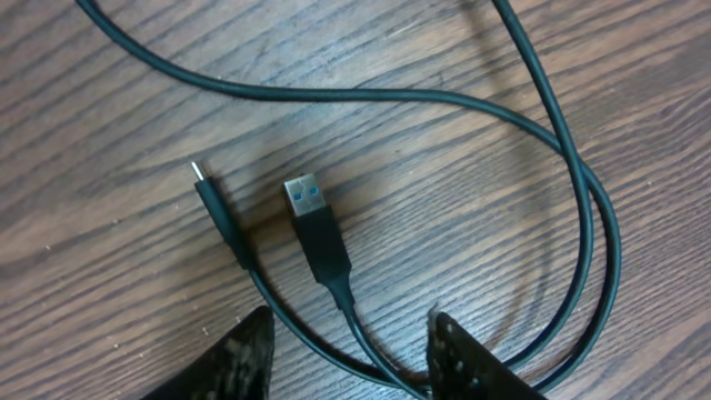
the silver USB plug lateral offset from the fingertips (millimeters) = 17 to the left
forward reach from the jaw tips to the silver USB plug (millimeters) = 44
